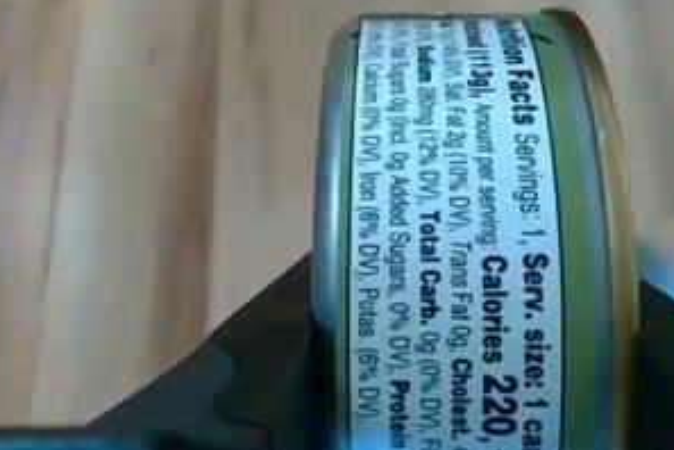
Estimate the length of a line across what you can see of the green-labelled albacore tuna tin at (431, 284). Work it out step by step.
Physical size ~ 3.4 cm
Edges: (314, 284), (636, 284)
Size in pixels = 636 - 314 = 322 px
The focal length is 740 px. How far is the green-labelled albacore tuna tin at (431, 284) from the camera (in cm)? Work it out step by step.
Distance from the camera = focal length * physical size / size in pixels = 740 * 3.4 / 322 = 7.8 cm
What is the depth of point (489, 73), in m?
0.088
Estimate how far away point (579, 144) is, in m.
0.082
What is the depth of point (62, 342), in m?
0.186
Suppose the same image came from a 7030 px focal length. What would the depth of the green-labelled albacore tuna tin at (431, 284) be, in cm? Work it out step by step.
Distance from the camera = focal length * physical size / size in pixels = 7030 * 3.4 / 322 = 74.2 cm
